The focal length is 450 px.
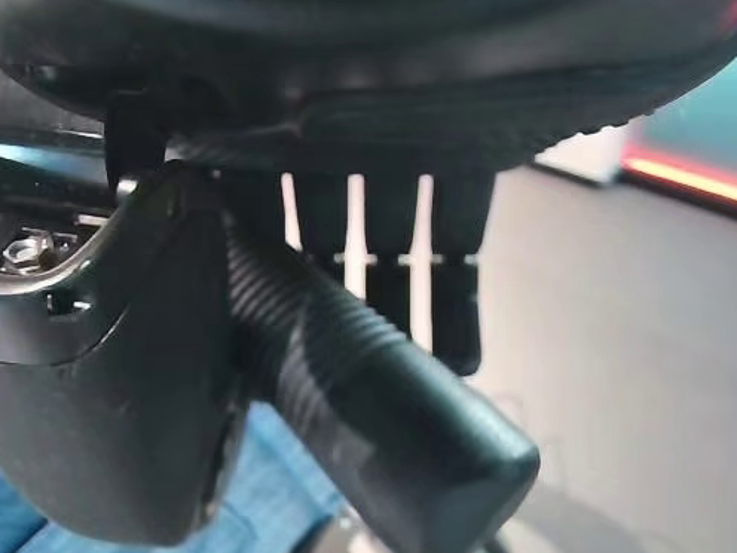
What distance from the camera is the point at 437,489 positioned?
62 millimetres

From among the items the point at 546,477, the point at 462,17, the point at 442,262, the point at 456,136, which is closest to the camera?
the point at 462,17

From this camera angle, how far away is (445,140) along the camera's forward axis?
0.073 m

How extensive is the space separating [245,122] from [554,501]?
721 millimetres

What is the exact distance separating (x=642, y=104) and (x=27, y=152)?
0.081 meters

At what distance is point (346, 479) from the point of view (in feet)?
0.222

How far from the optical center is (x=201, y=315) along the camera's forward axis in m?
0.066

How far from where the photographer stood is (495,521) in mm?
64

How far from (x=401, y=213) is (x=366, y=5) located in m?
0.073

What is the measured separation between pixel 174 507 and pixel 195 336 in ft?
0.096

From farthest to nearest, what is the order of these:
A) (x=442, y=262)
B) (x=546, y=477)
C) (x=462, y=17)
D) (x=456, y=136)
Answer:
(x=546, y=477)
(x=442, y=262)
(x=456, y=136)
(x=462, y=17)

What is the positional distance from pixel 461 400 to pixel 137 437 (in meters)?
0.049

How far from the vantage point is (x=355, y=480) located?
0.067 meters

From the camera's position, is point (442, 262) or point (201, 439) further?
point (442, 262)

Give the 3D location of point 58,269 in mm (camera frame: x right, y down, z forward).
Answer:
(-36, -1, 49)

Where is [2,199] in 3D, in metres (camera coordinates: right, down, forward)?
(-0.047, -0.010, 0.055)

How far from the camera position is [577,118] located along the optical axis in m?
0.067

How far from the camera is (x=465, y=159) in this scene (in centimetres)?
8.3

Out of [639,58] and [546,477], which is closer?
[639,58]

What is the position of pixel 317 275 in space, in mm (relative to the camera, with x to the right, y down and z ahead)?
(-10, 0, 85)

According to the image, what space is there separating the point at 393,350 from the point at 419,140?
0.033 metres

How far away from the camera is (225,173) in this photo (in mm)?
93

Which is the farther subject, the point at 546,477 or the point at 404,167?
the point at 546,477
